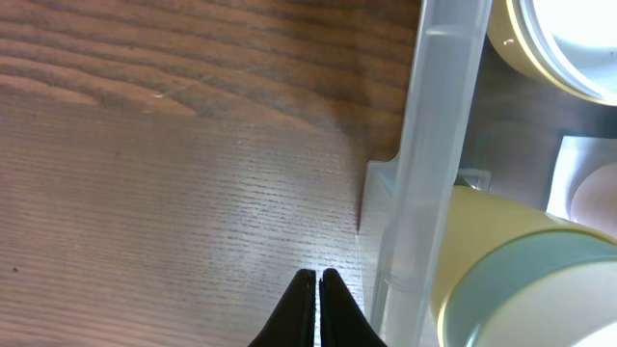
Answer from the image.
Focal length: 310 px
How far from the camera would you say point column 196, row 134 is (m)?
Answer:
0.197 m
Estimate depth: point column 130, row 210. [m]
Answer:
0.209 m
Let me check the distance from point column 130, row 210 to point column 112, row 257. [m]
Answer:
0.040 m
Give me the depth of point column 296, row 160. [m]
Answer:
0.199 m
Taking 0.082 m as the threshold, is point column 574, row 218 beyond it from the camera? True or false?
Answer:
true
